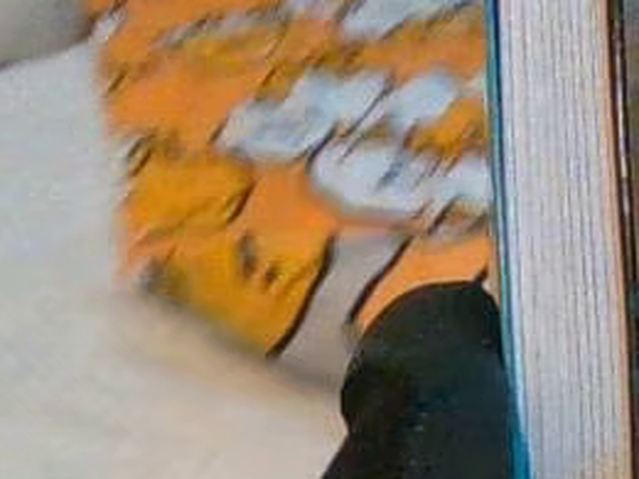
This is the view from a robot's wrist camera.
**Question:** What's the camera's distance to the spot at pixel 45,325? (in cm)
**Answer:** 62.0 cm

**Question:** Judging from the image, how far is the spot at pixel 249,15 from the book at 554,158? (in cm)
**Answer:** 100.3 cm

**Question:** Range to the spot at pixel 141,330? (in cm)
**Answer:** 59.6 cm

